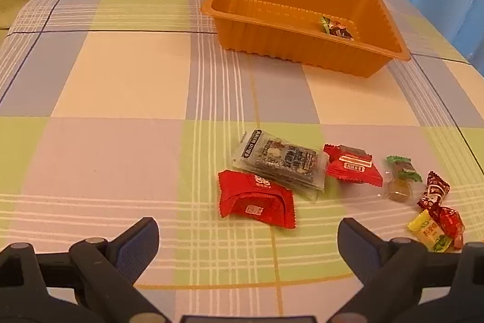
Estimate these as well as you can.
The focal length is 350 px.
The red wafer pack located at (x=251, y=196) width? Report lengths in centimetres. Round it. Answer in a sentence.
A gripper closing on the red wafer pack located at (x=251, y=196) needs an opening of about 3cm.
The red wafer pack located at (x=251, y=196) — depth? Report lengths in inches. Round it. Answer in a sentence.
The distance between the lens and the red wafer pack located at (x=251, y=196) is 11in.
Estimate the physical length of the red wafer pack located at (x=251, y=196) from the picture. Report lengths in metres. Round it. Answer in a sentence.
The maximum extent of the red wafer pack located at (x=251, y=196) is roughly 0.06m.
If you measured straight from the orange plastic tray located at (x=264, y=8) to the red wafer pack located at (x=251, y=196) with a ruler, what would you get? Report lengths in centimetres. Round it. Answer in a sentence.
The real-world distance between the orange plastic tray located at (x=264, y=8) and the red wafer pack located at (x=251, y=196) is approximately 37cm.
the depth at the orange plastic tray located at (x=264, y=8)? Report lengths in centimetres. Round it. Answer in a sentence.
From the lens, the orange plastic tray located at (x=264, y=8) is about 54cm away.
